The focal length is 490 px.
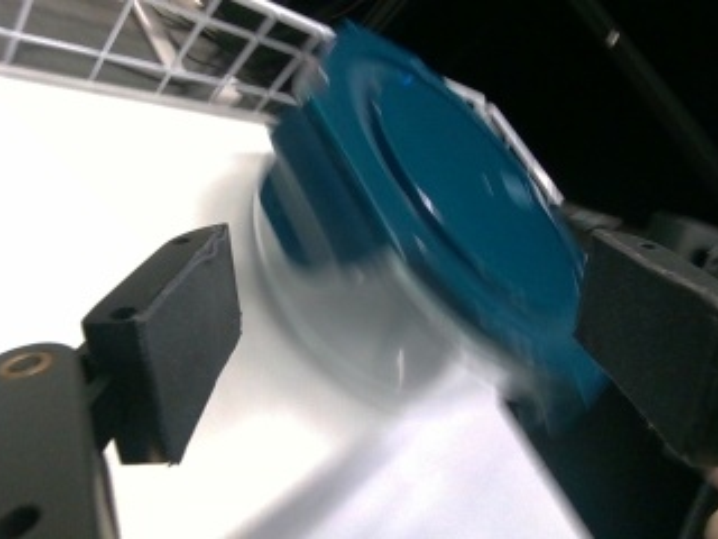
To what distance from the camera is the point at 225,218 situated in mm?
473

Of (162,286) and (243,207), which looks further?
(243,207)

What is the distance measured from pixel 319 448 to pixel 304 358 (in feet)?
0.26

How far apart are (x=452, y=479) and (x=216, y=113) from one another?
1.538 feet

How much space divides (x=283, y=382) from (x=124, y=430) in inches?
13.05

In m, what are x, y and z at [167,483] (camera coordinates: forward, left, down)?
(0.301, 0.117, 0.131)

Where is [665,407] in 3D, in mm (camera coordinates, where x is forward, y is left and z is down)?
(86, -55, 25)

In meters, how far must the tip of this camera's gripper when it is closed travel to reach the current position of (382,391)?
0.40

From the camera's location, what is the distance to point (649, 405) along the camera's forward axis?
0.294 feet

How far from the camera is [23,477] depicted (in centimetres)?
5.3

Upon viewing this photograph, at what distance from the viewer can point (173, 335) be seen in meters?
0.08

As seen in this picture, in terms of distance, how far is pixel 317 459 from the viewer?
0.39m

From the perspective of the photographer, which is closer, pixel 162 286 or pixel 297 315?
pixel 162 286

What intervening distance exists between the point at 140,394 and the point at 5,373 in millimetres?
18

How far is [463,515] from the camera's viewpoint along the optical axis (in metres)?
0.47

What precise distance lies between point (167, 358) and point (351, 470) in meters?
0.36

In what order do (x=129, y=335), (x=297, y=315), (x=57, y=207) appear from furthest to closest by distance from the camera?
(x=297, y=315), (x=57, y=207), (x=129, y=335)

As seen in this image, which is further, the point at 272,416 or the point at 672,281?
the point at 272,416

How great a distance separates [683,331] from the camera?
81 mm

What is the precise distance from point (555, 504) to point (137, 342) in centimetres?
63.6

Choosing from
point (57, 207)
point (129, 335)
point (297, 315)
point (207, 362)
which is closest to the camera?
point (129, 335)

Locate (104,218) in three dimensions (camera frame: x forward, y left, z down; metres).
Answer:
(0.384, 0.198, -0.039)

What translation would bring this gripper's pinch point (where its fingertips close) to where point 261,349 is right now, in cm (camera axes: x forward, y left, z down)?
(30.1, 9.0, 7.1)

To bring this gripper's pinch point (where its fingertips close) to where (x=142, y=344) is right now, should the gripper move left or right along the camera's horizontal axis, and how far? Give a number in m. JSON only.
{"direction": "left", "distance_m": 0.041}

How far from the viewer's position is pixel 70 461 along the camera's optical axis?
0.178ft

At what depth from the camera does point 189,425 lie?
88 millimetres

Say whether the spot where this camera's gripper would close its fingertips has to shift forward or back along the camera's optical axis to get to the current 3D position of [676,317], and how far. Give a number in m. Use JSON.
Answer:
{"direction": "back", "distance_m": 0.025}
